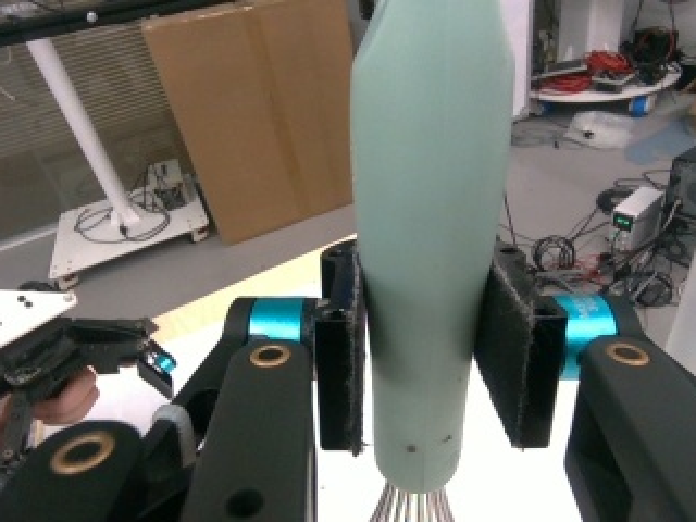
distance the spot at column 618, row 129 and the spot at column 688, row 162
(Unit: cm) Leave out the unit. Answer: 113.4
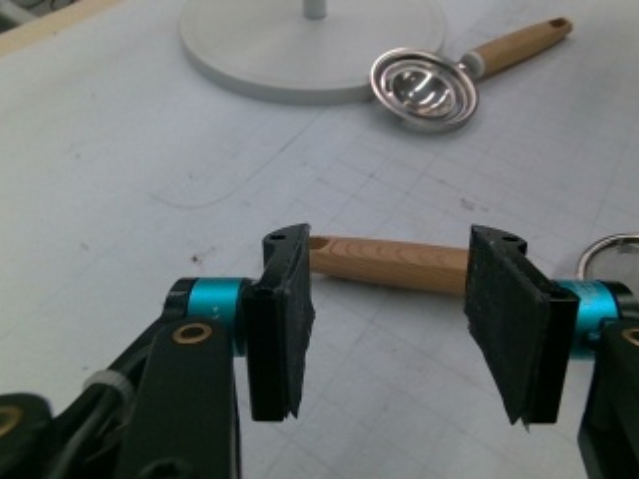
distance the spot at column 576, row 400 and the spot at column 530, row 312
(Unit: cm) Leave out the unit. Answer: 13.0
